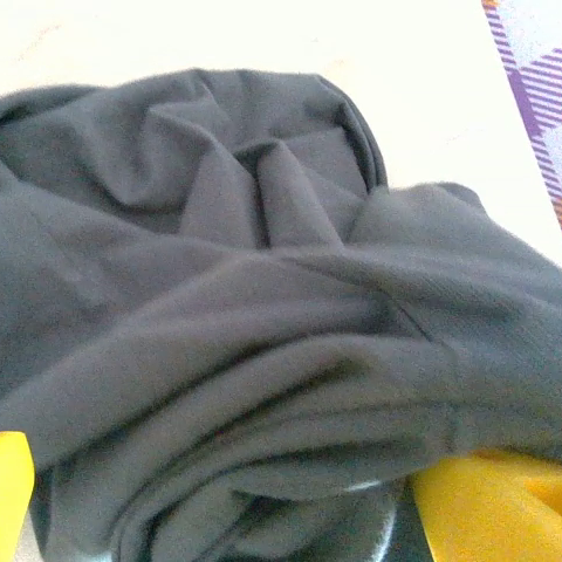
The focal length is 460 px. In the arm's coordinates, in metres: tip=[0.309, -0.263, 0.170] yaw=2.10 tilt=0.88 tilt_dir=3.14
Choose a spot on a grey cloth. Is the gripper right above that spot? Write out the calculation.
Grey cloth: pixel (230, 210)
Where the gripper would land: (220, 456)
Offset right in the image ≈ 0.060 m
Offset up in the image ≈ 0.102 m
Image right, in the arm's axes = (cos(yaw), sin(yaw)) = (cos(2.10), sin(2.10)) = (-0.505, 0.863)
Image up, in the arm's axes = (-sin(yaw), cos(yaw)) = (-0.863, -0.505)
Move = offset right × image right + offset up × image up = 0.060 × (-0.505, 0.863) + 0.102 × (-0.863, -0.505) = (-0.118, 0.000) m
New position = tip + move = (0.309, -0.263) + (-0.118, 0.000) = (0.191, -0.263) m
Distance to move = √((-0.118)² + 0.000²) = 0.118 m
Lined up (within 0.02 m)? 0.118 ≥ 0.02, so no
